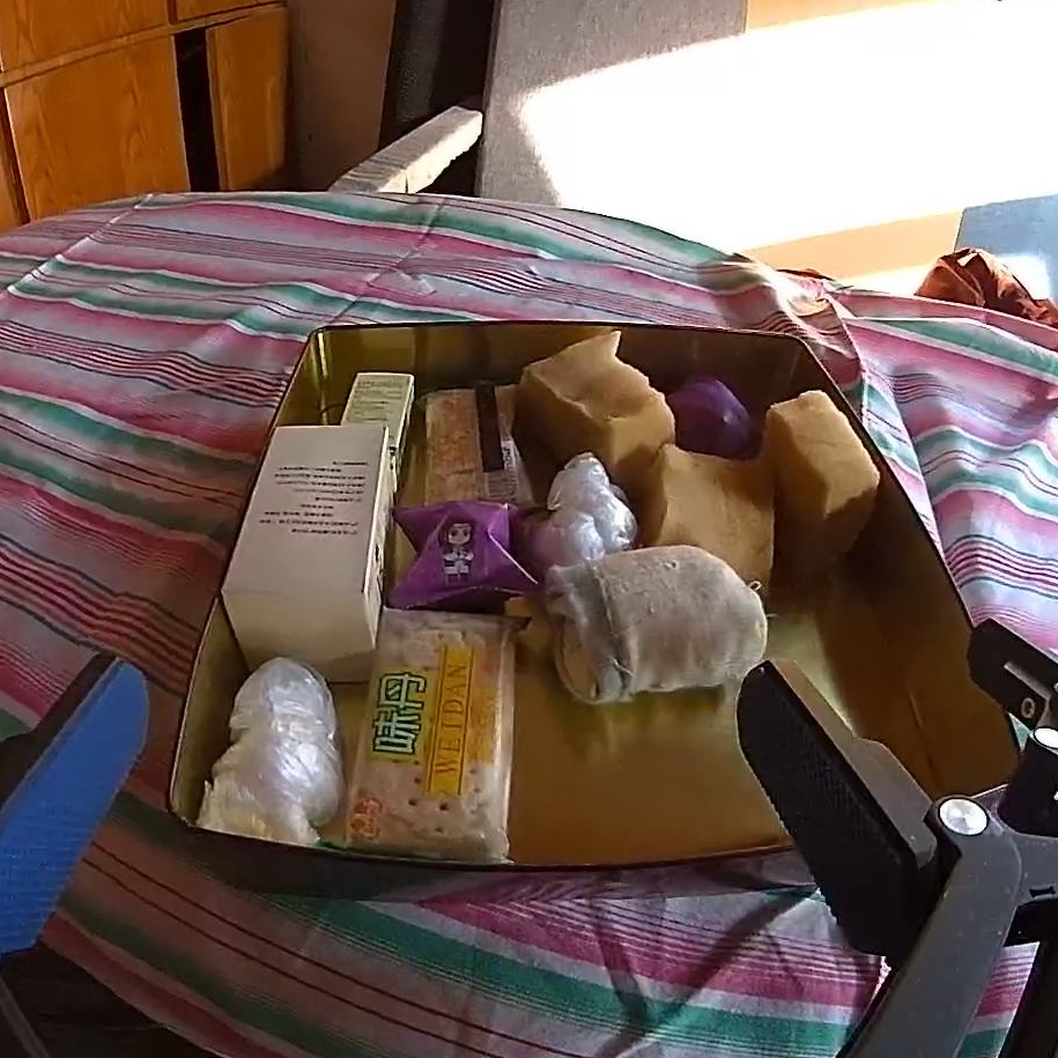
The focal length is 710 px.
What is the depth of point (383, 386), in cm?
36.5
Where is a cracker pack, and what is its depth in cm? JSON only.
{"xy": [439, 735], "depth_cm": 21.8}
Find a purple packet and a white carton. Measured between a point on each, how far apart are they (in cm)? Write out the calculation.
Purple packet: at (456, 557), depth ≈ 26.6 cm
White carton: at (312, 550), depth ≈ 24.4 cm
Difference across the image ≈ 5.1 cm
Depth difference = 26.6 - 24.4 = 2.2 cm
Straight-line distance = √(difference across the image² + depth difference²) = √(5.1² + 2.2²) = 5.6 cm
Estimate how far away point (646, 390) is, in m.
0.32
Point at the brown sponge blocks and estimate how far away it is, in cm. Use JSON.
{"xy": [711, 500], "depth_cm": 29.3}
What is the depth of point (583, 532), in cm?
28.1
